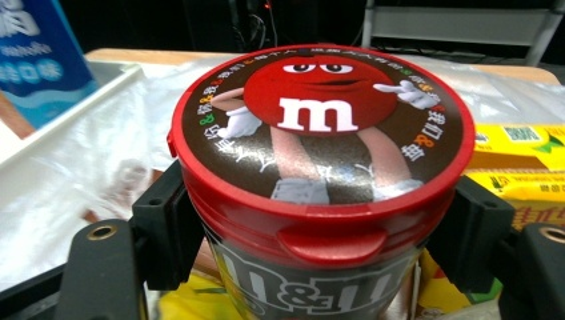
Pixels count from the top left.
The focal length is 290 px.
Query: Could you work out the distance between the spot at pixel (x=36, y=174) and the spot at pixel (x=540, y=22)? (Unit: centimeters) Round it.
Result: 173
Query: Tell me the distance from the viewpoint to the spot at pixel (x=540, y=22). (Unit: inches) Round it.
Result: 48
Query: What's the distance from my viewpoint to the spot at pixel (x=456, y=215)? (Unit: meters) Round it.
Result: 0.07
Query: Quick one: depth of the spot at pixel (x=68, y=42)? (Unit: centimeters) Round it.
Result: 22
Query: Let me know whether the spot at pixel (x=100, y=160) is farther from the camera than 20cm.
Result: no
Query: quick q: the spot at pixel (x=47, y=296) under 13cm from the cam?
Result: yes
